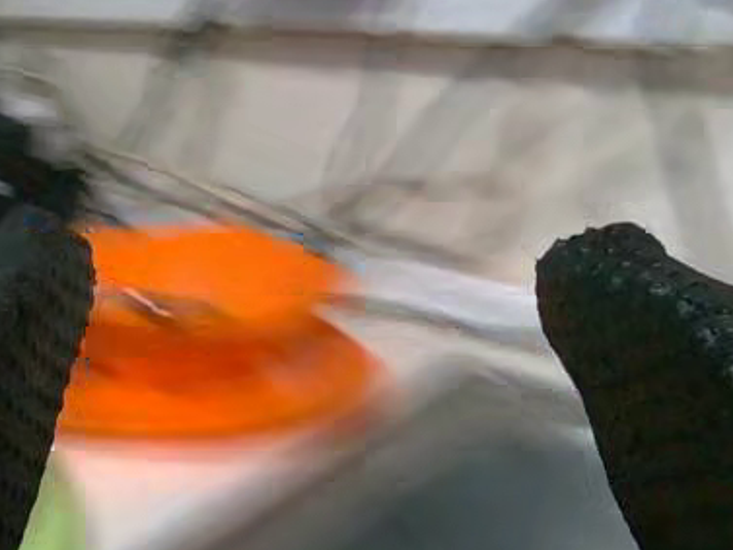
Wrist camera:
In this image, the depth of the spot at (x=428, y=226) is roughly 577 millimetres.
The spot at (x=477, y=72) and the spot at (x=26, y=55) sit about 516 millimetres from each other.
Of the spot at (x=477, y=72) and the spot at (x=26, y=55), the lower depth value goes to the spot at (x=477, y=72).
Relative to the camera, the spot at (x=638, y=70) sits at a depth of 490 millimetres.
